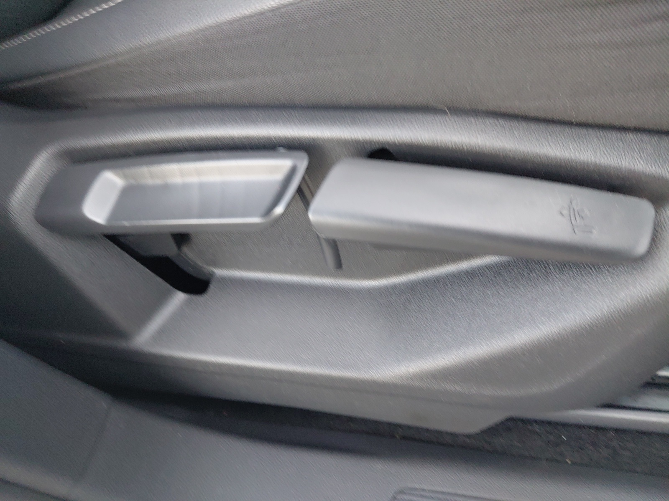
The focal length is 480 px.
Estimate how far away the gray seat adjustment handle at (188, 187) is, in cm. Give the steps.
Opposite edges: (40, 199), (297, 187)
True span ≈ 14.5 cm
Apparent span = √((297 - 40)² + (199 - 187)²) = 257 px
Depth = focal length · true span / apparent span = 480 · 14.5 / 257 = 27.1 cm
